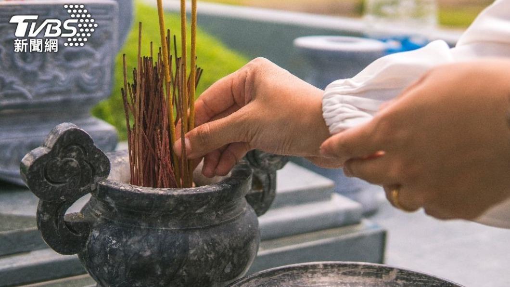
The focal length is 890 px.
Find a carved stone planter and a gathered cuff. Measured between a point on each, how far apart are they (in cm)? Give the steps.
Carved stone planter: at (147, 215), depth ≈ 78.8 cm
Gathered cuff: at (346, 109), depth ≈ 78.5 cm
Gap in the image plane ≈ 19.9 cm
Depth gap = 78.8 − 78.5 = 0.3 cm
Straight-line distance = √(gap in the image plane² + depth gap²) = √(19.9² + 0.3²) = 19.9 cm
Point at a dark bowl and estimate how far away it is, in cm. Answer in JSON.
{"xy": [340, 276], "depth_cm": 81.8}
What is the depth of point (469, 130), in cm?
67.2
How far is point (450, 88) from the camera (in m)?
0.672
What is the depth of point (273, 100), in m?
0.836
